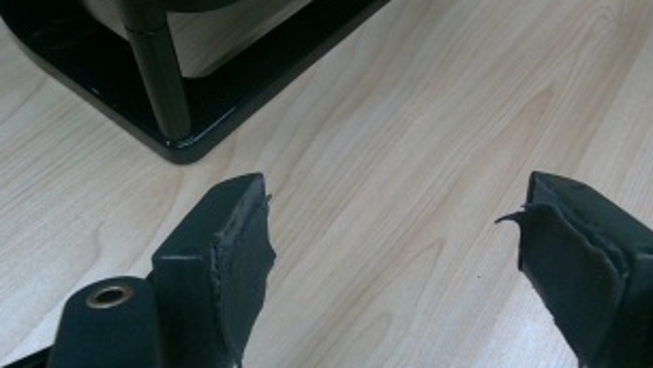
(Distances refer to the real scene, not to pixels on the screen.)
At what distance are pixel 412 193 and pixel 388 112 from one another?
0.057 metres

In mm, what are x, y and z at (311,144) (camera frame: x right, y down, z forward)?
(-8, -21, 258)

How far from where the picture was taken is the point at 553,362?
199 mm

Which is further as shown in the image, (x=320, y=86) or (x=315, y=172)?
(x=320, y=86)

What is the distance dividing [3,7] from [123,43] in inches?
2.83

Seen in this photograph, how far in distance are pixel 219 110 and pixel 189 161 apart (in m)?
0.031

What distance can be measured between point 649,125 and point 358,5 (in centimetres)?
20.5

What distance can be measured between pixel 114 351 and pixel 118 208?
0.182 meters

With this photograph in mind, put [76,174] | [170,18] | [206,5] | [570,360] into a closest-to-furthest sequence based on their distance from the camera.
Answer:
[206,5], [570,360], [76,174], [170,18]

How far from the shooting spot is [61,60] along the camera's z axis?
0.265m

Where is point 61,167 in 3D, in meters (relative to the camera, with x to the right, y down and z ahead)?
(-0.130, -0.007, 0.240)

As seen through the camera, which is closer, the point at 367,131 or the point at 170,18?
the point at 367,131

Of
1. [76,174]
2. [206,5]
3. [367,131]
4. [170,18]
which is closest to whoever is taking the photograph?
[206,5]

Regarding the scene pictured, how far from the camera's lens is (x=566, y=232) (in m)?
0.085

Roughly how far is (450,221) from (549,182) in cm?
14.1

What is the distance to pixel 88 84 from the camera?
25.7cm

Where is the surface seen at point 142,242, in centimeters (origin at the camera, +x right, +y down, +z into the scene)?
(-8.5, 2.8, 22.1)

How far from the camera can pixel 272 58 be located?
0.910 feet

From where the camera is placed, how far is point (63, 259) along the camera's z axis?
0.214m

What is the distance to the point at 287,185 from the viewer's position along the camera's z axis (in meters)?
0.243

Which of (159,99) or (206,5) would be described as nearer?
(206,5)

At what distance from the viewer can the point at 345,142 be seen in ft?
0.856

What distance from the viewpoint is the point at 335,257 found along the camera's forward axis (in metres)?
0.222
